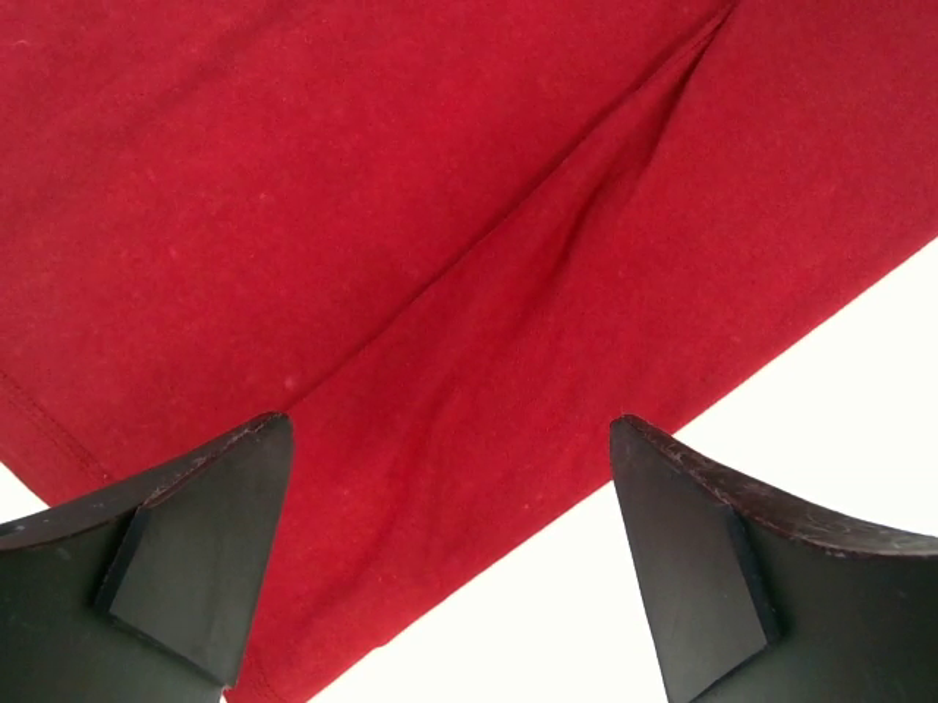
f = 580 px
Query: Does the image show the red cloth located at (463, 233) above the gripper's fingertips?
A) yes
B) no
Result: A)
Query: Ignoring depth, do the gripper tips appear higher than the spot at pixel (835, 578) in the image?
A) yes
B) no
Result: A)
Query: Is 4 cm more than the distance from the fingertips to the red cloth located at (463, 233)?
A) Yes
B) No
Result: B)
